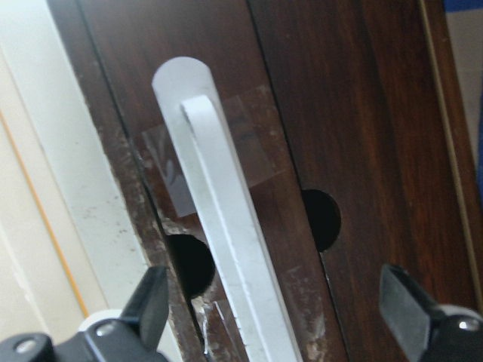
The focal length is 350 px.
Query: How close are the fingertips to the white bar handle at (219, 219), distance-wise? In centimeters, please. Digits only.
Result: 3.2
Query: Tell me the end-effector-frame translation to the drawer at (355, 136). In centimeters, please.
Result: right 4.9; up 5.4; forward 5.6
